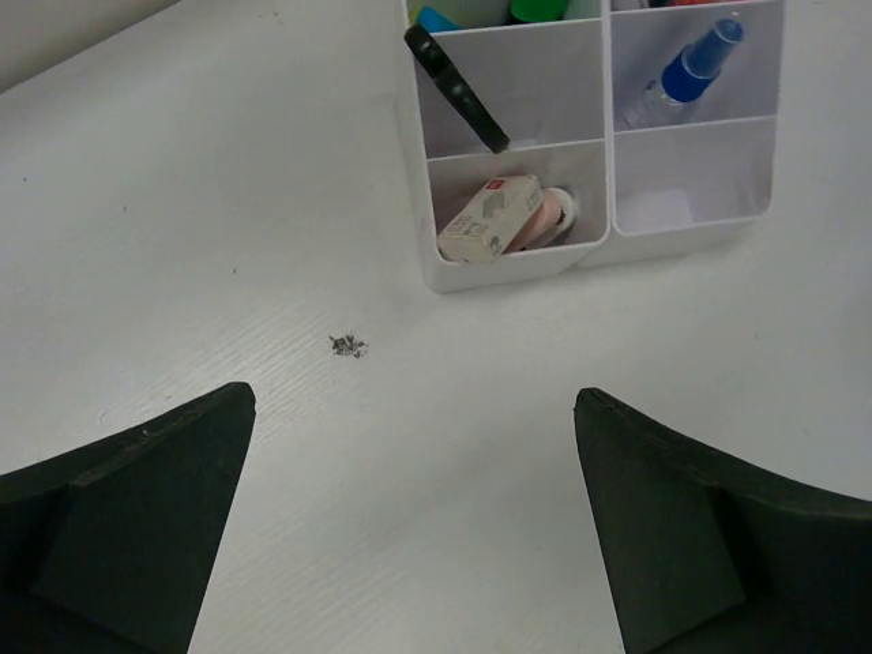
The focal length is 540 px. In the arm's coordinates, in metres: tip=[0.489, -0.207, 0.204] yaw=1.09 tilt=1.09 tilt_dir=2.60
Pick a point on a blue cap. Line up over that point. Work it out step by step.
Blue cap: at (695, 68)
Spot straight below the gripper: (390, 423)
Offset right in the image: about 0.137 m
Offset up in the image: about 0.162 m
Image right, in the arm's axes = (cos(yaw), sin(yaw)) = (cos(1.09), sin(1.09)) = (0.462, 0.887)
Image up, in the arm's axes = (-sin(yaw), cos(yaw)) = (-0.887, 0.462)
Move = offset right * image right + offset up * image up = 0.137 * (0.462, 0.887) + 0.162 * (-0.887, 0.462) = (-0.080, 0.196) m
Target = tip + move = (0.489, -0.207) + (-0.080, 0.196) = (0.409, -0.011) m
Length of the move = sqrt((-0.080)^2 + 0.196^2) = 0.212 m
Lined up to begin with (within 0.02 m)? 0.212 >= 0.02, so no
